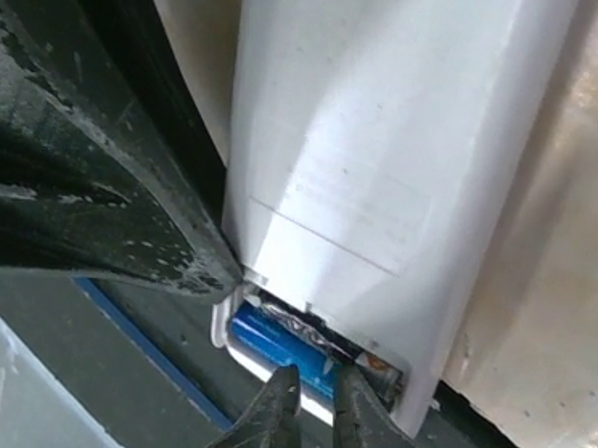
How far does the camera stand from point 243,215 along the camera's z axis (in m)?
0.143

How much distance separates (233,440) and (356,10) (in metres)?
0.068

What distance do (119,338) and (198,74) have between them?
0.091 metres

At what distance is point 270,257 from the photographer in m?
0.143

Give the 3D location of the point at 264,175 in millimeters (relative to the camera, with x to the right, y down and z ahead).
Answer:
(-6, -9, 135)

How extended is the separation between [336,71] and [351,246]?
32 millimetres

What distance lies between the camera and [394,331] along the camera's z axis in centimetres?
13.0

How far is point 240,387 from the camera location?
193 mm

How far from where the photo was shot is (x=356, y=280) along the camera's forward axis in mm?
131

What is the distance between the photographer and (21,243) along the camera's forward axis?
0.449 ft

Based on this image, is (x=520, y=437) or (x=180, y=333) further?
(x=180, y=333)

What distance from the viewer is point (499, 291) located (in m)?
0.133

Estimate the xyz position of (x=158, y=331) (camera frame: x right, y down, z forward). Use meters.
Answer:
(-0.041, 0.032, 0.206)

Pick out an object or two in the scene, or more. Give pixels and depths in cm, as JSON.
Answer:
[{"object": "remote", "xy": [397, 134], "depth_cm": 11.4}, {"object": "blue battery", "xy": [288, 347], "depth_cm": 15.3}]

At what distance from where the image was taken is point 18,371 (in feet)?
0.878

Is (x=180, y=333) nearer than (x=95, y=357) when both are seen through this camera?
Yes

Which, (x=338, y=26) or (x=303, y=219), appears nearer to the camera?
(x=338, y=26)

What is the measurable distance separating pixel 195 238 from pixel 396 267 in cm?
3.9
